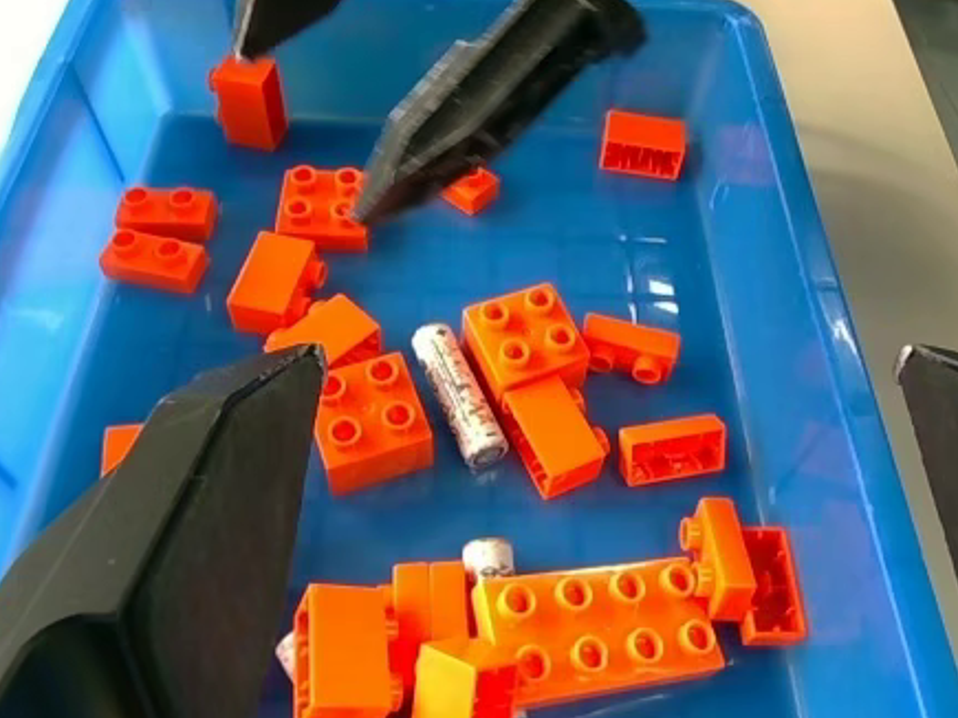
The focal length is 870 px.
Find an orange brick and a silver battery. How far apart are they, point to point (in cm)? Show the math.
Orange brick: pixel (371, 426), depth ≈ 22.8 cm
Silver battery: pixel (479, 432), depth ≈ 23.4 cm
Difference in the image plane ≈ 2.8 cm
Depth difference = 23.4 - 22.8 = 0.6 cm
Total distance = sqrt(difference in the image plane^2 + depth difference^2) = sqrt(2.8^2 + 0.6^2) = 2.9 cm
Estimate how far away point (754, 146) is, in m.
0.265
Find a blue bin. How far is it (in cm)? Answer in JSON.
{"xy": [27, 351], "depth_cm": 22.2}
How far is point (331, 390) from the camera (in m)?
0.233
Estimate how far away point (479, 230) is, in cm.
29.2
